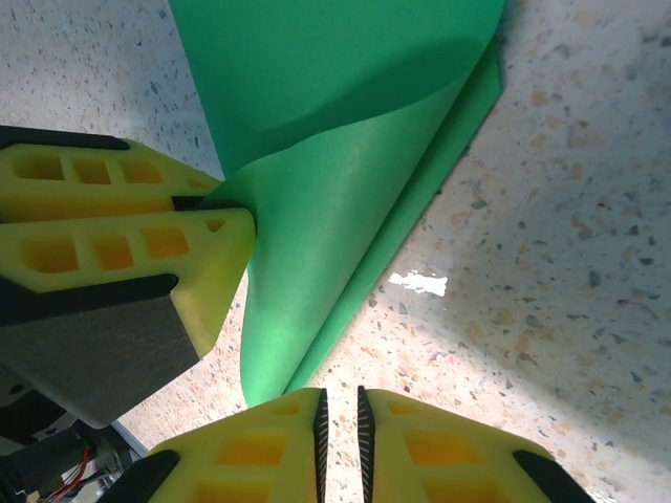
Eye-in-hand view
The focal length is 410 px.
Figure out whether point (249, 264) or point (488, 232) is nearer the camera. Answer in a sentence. That's point (488, 232).
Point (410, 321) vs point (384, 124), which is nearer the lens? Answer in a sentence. The closer one is point (384, 124).
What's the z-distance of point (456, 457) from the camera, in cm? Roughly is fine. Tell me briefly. Estimated at 7 centimeters.
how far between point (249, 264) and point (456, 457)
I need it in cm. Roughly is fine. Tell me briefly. ~8 centimeters
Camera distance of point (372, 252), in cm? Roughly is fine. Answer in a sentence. The camera is 10 centimeters from point (372, 252).
